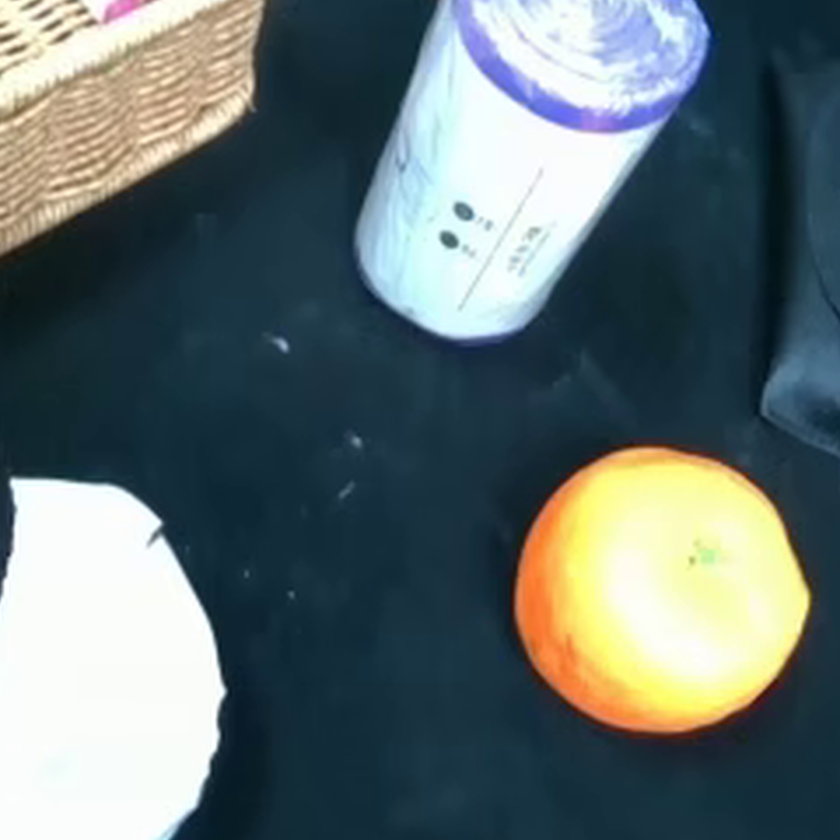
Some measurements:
Q1. Would a small pan to the right move the orange at pixel column 663, row 589 closer to the edge of the picture?
A1. No

Q2. Nudging the orange at pixel column 663, row 589 so it sits further from the image's vertical centre line means moving it which way, left or right?
A2. Right

